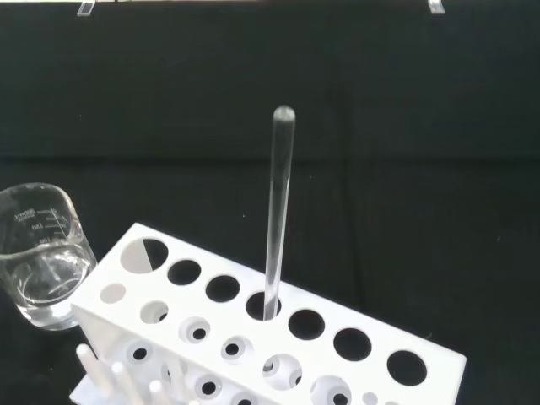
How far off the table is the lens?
362 millimetres
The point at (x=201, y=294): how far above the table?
89 millimetres
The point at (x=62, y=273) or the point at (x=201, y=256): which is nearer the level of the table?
the point at (x=62, y=273)
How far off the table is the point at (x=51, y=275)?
60 millimetres
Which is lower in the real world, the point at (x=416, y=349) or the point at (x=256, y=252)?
the point at (x=256, y=252)
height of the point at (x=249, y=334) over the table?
90 millimetres
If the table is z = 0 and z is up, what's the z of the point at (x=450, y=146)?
0 millimetres
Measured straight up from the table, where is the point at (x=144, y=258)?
69 millimetres
